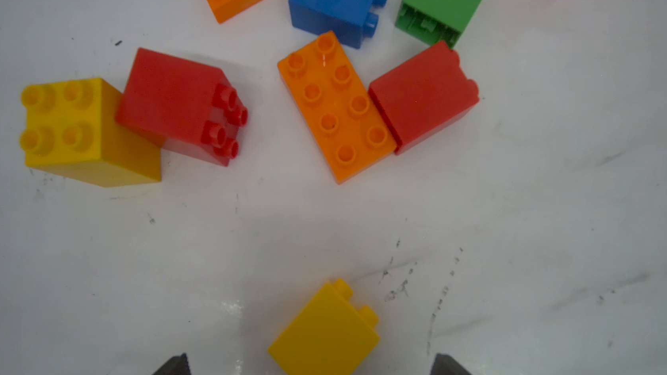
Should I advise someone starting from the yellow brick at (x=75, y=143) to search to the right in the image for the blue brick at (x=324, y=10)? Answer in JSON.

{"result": "yes"}

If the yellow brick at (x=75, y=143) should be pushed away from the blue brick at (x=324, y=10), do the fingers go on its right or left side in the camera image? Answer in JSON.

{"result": "right"}

